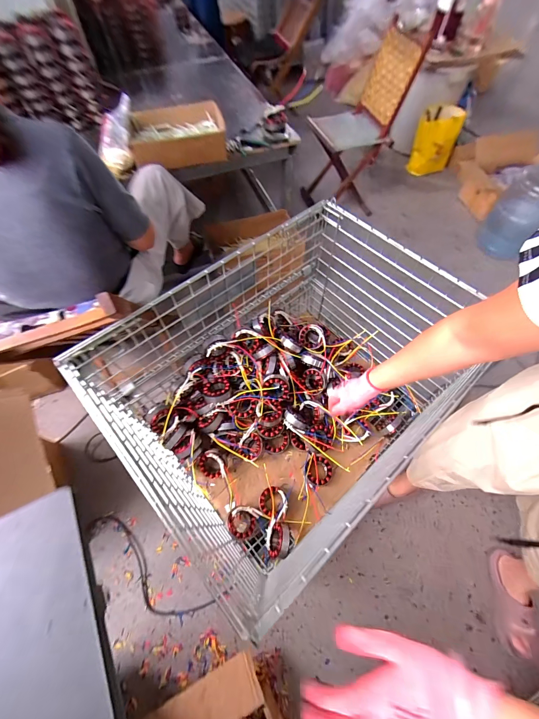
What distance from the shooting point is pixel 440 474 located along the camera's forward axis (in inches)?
27.99

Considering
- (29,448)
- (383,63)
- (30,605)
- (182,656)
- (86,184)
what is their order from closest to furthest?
1. (30,605)
2. (86,184)
3. (29,448)
4. (182,656)
5. (383,63)

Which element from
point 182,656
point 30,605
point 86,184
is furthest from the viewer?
point 182,656

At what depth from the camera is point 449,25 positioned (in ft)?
4.998

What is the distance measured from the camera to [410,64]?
45.75 inches

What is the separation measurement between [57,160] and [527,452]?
96.6 cm

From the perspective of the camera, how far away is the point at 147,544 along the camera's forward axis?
0.968 m

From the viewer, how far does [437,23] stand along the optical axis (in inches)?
59.14

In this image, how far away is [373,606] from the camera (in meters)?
0.890

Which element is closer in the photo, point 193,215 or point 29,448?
point 29,448

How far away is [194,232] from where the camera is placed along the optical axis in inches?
54.03

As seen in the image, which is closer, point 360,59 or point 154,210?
point 154,210

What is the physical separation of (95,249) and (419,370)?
723mm

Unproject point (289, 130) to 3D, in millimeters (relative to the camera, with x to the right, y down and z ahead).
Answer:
(73, -834, 1077)

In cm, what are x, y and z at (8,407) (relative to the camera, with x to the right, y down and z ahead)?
(-69.3, 12.6, 78.6)

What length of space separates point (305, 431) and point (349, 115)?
4.887 feet

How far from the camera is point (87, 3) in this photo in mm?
1485

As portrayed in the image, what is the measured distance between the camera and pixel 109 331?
25.63 inches

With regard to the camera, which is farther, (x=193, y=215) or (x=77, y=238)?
(x=193, y=215)

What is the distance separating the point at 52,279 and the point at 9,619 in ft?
2.072

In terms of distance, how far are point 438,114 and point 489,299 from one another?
6.273 feet

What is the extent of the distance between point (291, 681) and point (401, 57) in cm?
222.8

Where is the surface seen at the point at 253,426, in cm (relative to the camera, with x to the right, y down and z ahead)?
(-5.1, 22.0, 96.8)
